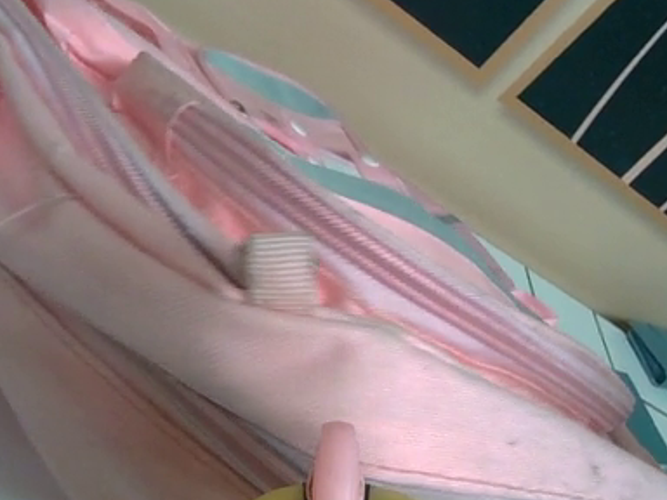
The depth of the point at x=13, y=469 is 25.0 centimetres.
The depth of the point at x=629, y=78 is 58.3 centimetres.
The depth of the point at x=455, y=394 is 12.7 centimetres.
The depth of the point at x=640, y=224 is 67.9 centimetres.
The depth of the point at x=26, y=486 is 24.9 centimetres.
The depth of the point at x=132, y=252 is 13.5 centimetres.
